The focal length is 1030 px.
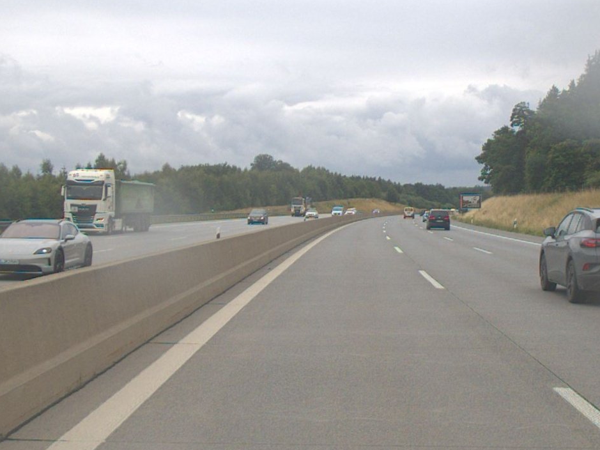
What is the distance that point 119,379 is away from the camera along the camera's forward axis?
9296 millimetres

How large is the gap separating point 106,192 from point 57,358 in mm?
56700

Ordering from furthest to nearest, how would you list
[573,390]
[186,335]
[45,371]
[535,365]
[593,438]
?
[186,335] > [535,365] > [573,390] > [45,371] > [593,438]

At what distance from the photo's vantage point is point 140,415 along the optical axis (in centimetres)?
772

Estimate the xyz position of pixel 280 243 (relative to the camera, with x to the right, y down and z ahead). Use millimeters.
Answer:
(-636, 607, 34629)

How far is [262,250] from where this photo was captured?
90.8 ft

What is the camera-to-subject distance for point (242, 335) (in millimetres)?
12570

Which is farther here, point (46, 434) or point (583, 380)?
point (583, 380)

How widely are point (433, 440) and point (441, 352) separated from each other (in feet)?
14.3

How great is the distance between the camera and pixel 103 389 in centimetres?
879

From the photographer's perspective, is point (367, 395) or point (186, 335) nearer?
point (367, 395)

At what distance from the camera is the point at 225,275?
19.5 metres

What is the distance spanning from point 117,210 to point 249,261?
42.6m

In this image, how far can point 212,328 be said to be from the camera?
13.3 meters

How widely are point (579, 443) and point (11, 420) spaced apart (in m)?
3.80

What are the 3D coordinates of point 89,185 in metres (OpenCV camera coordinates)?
(-12.80, -2.30, 63.99)

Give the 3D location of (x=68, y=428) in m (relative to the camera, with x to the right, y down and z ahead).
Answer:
(-1.59, 1.33, 7.23)

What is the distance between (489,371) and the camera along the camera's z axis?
991cm

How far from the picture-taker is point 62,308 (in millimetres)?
8843

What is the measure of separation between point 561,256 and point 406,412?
11902mm

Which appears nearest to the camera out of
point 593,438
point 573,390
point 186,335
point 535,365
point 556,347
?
point 593,438

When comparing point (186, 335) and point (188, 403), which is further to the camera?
point (186, 335)

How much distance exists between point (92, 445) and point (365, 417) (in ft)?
6.70
